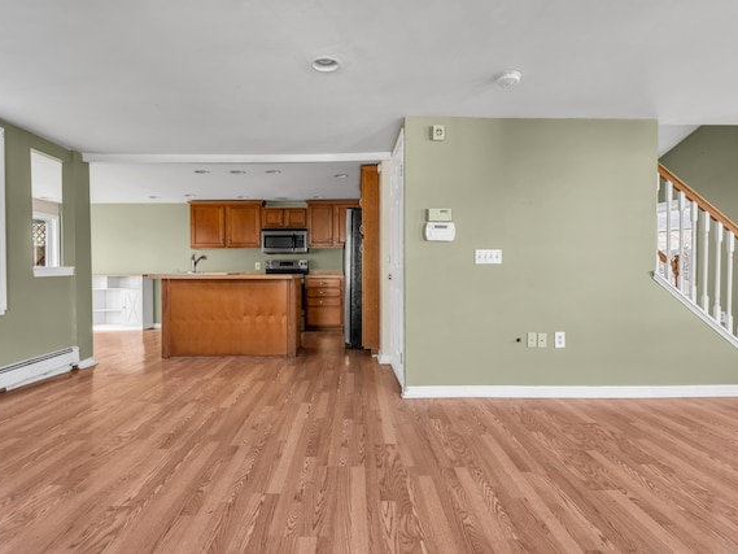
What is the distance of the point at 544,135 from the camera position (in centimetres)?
340

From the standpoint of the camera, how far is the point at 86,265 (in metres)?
4.40

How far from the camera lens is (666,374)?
3.45 m

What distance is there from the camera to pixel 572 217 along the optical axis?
3425mm

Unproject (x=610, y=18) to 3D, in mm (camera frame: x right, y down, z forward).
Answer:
(1110, -1190, 2047)

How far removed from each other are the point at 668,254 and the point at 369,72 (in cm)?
266

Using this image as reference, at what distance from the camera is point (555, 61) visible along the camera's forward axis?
246 centimetres

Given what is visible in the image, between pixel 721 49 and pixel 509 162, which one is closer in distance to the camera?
pixel 721 49

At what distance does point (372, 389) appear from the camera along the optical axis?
3559 millimetres

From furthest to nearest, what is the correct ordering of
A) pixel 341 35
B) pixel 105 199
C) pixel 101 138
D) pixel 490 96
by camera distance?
pixel 105 199, pixel 101 138, pixel 490 96, pixel 341 35

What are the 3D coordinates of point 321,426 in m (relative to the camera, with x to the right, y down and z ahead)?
(-0.30, 0.93, 2.72)

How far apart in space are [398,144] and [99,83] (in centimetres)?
224

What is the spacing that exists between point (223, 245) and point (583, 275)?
573cm

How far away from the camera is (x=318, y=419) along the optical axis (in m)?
2.84

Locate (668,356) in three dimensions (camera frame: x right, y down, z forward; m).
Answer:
(2.31, 0.61, 3.44)

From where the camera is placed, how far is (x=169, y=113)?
3.18 m

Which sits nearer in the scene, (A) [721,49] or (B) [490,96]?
(A) [721,49]

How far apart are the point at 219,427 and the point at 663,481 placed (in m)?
2.37

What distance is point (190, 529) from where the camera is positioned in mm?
1625

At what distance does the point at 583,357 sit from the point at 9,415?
13.5ft

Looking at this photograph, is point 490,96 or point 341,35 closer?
point 341,35

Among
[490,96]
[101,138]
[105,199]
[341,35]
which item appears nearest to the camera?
[341,35]

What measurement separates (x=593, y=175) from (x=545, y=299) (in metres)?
1.02
